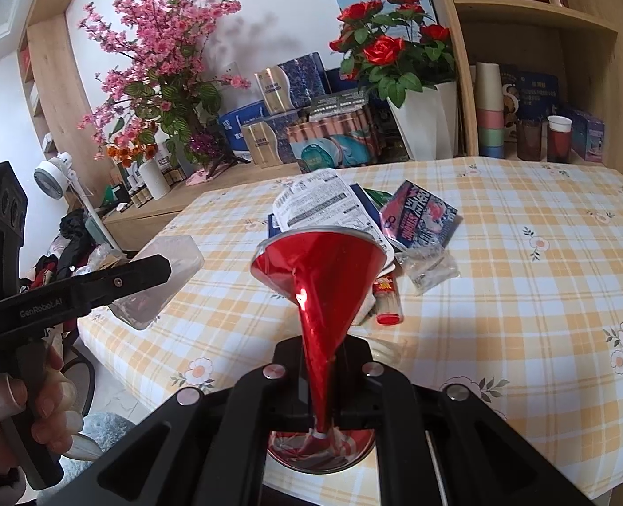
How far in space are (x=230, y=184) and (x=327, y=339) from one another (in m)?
0.898

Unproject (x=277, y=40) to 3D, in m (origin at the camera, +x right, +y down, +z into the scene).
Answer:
(-0.131, -0.767, 0.764)

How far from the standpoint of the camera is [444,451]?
0.053m

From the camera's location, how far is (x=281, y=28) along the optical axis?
28.61 inches

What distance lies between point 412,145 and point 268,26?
718 mm

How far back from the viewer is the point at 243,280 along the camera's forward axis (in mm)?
386

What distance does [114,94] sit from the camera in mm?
763

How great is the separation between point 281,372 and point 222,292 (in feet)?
1.057

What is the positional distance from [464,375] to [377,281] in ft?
0.453

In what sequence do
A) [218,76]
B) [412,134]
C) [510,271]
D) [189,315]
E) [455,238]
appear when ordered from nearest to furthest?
1. [510,271]
2. [455,238]
3. [189,315]
4. [412,134]
5. [218,76]

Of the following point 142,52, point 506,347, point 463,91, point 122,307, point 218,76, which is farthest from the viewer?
point 218,76

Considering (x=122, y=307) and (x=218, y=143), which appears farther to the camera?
(x=218, y=143)

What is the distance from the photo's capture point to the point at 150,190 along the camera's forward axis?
3.778 feet

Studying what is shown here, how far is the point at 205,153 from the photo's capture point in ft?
3.435

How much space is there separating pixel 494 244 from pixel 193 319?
41.1 cm

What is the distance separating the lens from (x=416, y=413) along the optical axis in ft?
0.191

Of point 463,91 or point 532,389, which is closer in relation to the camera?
point 532,389

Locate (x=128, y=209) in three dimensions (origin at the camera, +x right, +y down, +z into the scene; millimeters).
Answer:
(-1060, -248, 1315)

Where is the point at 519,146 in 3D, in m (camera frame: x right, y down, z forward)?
(0.492, -0.254, 0.473)

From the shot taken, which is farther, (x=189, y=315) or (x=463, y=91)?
(x=463, y=91)

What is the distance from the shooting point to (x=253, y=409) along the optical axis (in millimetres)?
62

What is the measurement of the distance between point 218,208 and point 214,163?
0.508 meters

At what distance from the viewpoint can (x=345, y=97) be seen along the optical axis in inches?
26.41
